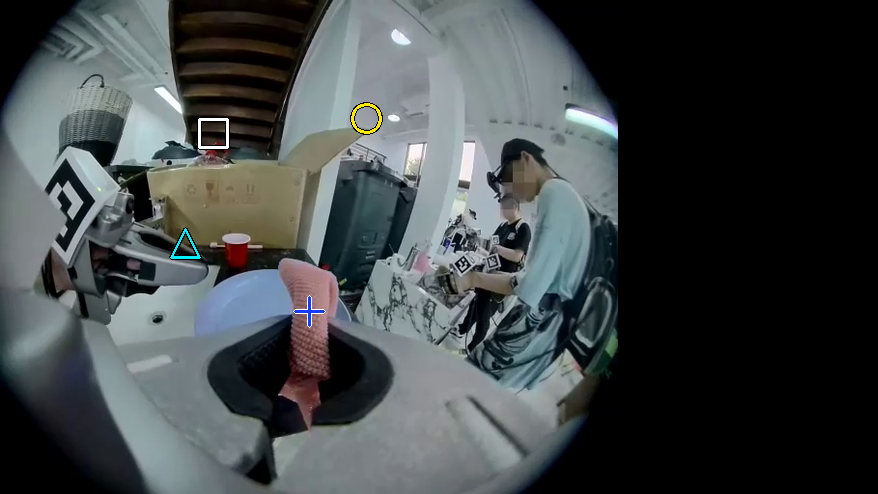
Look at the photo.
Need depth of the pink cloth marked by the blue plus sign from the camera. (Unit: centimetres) 8.2 centimetres
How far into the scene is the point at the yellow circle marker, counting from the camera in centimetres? 245.8 centimetres
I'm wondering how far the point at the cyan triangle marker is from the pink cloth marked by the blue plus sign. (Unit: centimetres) 55.8 centimetres
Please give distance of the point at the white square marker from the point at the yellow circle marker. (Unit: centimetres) 300.6 centimetres
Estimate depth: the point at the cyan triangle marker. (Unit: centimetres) 43.4 centimetres
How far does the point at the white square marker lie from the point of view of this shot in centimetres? 164.5 centimetres
